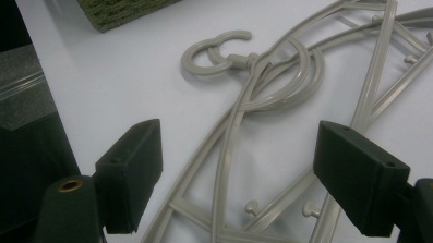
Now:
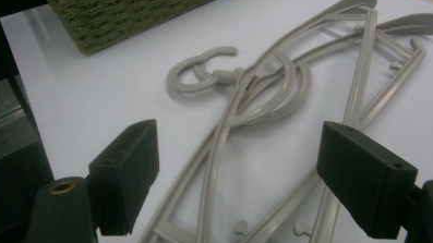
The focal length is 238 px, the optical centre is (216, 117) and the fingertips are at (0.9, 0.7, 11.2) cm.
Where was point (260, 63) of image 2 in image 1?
[275, 50]
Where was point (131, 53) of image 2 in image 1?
[145, 32]
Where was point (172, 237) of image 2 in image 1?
[187, 211]
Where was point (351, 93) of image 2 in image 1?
[365, 84]
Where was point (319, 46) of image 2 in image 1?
[334, 35]
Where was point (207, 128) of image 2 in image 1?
[221, 111]
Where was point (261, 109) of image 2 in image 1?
[273, 97]
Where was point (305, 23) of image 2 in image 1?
[323, 10]
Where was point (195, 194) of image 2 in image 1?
[208, 174]
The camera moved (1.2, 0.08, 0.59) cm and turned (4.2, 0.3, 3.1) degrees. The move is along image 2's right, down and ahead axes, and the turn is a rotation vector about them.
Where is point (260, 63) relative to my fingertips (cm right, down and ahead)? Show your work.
Same point in image 1: (275, 50)
Lens distortion: small
Without the rotation = (275, 50) rotated by (-4.2, -0.3, -3.1) degrees = (269, 66)
Disparity in x = 269 - 260 = 9 px, too small to triangulate
Depth by eye ≈ 25.9 cm
Right of the camera = (x - centre x) * depth / focal length = (260 - 216) * 25.9 / 238 = 4.8 cm
Down from the camera = (y - centre y) * depth / focal length = (63 - 117) * 25.9 / 238 = -5.9 cm
From the fingertips = (right, down, depth) - fingertips = (4.8, -5.9, 25.9) - (0.9, 0.7, 11.2) = (3.9, -6.6, 14.7) cm
Would closing now pinch that exact spot? no
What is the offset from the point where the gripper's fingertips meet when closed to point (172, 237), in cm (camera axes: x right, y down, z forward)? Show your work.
Same point in image 1: (187, 211)
Lens distortion: small
Without the rotation = (187, 211) rotated by (-4.2, -0.3, -3.1) degrees = (191, 233)
Disparity in x = 191 - 172 = 19 px
Pixels from centre = 191 - 216 = -25 px
Depth = (focal length * move right - pixels from centre * move ahead) / disparity = (238 * 1.2 - (-25) * 0.59) / 19 = (285.6 - (-14.75)) / 19 = 300.35 / 19 = 15.8 cm
Right of the camera = (x - centre x) * depth / focal length = (172 - 216) * 15.8 / 238 = -2.9 cm
Down from the camera = (y - centre y) * depth / focal length = (237 - 117) * 15.8 / 238 = 8.0 cm
From the fingertips = (right, down, depth) - fingertips = (-2.9, 8.0, 15.8) - (0.9, 0.7, 11.2) = (-3.8, 7.3, 4.6) cm
Would closing now pinch that exact spot? no
